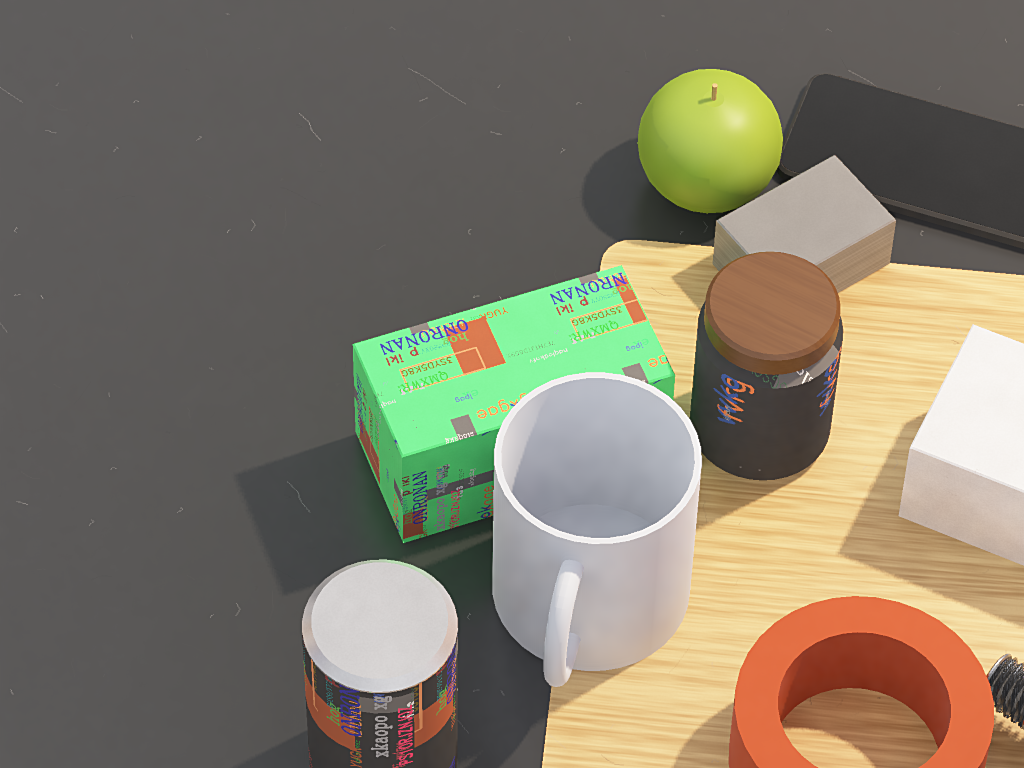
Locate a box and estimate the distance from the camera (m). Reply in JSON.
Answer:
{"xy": [475, 380], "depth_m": 1.850}

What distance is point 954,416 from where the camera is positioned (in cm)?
185.9

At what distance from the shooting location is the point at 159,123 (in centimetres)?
202.9

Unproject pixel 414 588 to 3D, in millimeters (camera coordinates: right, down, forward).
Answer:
(-41, 87, 1728)

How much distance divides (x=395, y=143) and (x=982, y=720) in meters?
0.45

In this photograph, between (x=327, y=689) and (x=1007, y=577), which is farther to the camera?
(x=1007, y=577)

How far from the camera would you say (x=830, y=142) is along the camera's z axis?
2.02 m

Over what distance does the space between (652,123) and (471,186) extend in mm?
101

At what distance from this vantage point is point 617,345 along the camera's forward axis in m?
1.86

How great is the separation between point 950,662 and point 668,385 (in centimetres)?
18.4

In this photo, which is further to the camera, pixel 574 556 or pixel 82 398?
pixel 82 398

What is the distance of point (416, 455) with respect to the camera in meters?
1.83

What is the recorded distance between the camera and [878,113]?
2027mm

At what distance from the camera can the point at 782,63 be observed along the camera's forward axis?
2056mm

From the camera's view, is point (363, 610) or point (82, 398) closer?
point (363, 610)

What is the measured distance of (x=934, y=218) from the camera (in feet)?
6.54

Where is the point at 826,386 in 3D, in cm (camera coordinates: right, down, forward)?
(14.4, 0.1, 186.0)

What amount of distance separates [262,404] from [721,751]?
284 millimetres
